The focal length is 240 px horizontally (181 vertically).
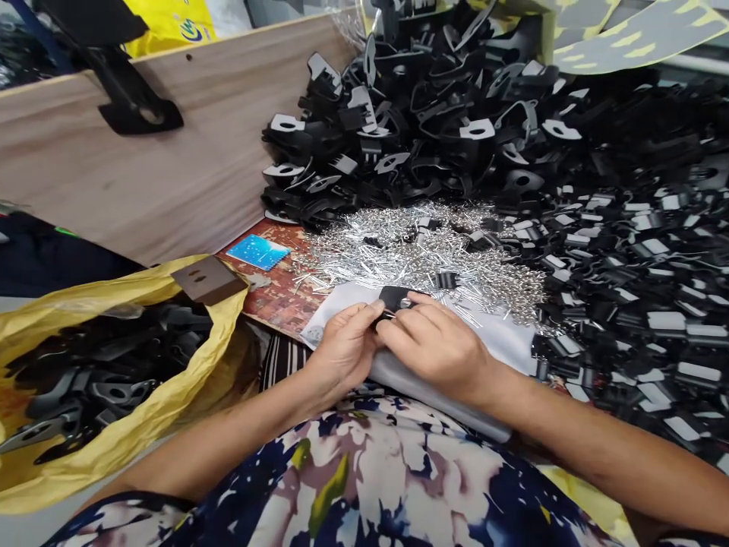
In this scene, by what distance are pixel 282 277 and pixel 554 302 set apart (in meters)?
0.465

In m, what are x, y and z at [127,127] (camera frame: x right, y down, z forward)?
(-0.255, -0.209, 0.262)

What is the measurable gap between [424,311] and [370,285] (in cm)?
19.4

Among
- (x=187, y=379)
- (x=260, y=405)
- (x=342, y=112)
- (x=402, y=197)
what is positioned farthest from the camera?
(x=402, y=197)

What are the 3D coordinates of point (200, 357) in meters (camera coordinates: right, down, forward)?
(-0.229, 0.156, 0.343)

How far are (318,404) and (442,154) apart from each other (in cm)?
55.4

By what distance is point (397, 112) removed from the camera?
0.385m

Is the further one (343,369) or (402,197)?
(402,197)

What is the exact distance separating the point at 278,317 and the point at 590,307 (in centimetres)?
51.8

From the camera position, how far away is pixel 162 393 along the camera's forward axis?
13.12 inches

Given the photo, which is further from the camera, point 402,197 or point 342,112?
point 402,197

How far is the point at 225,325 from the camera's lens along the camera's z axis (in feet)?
1.226

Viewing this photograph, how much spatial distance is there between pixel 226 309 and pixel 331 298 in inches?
6.76

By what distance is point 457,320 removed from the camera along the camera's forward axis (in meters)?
0.220

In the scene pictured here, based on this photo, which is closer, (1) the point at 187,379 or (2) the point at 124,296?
(1) the point at 187,379

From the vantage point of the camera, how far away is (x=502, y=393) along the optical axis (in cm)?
21.1

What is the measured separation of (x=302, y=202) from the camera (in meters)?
0.475

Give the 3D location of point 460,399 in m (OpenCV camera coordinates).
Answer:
(0.088, 0.153, 0.217)

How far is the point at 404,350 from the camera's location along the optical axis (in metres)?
0.203

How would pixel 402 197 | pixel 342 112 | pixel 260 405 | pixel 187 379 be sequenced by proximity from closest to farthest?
pixel 260 405 → pixel 187 379 → pixel 342 112 → pixel 402 197

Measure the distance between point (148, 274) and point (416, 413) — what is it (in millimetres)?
479

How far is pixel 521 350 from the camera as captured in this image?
35.7cm

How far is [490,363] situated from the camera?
215 mm
